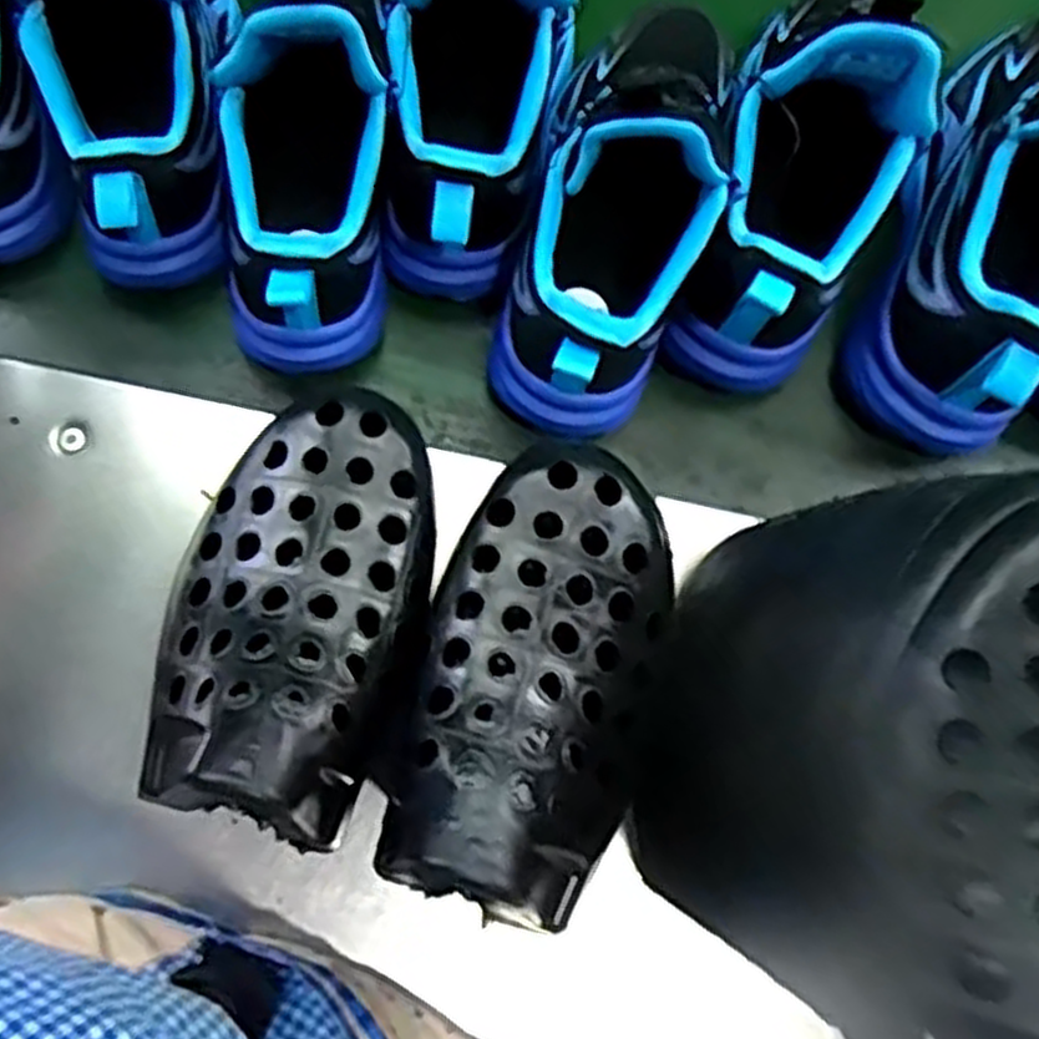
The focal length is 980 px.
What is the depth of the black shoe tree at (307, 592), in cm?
30.8
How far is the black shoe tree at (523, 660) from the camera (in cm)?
29.7
